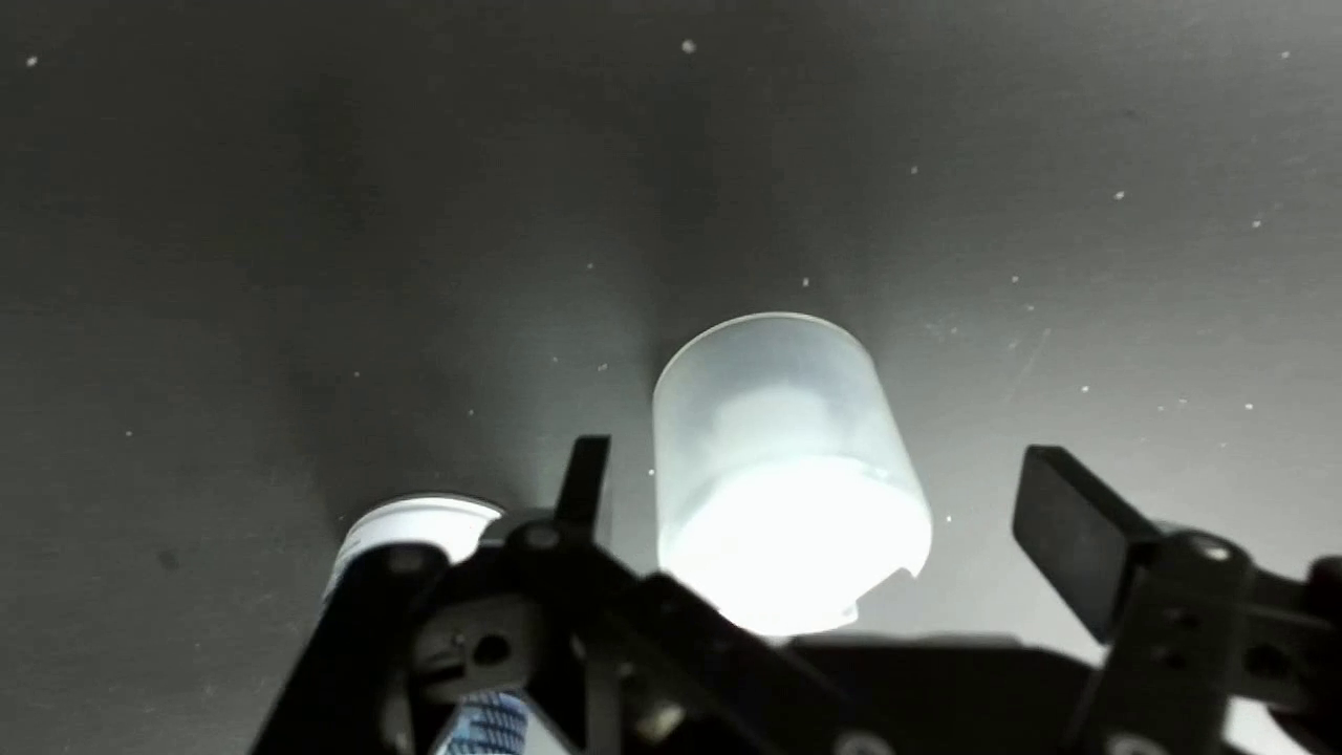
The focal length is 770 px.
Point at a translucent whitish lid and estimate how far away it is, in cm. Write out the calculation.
Location: (781, 389)
Edges: (712, 327), (830, 628)
Size in pixels = √((830 - 712)² + (628 - 327)²) = 323 px
True size ≈ 7.5 cm
Distance = focal length × true size / size in pixels = 770 × 7.5 / 323 = 17.9 cm
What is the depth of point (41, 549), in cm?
22.8
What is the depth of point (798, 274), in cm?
18.1
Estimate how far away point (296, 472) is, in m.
0.213
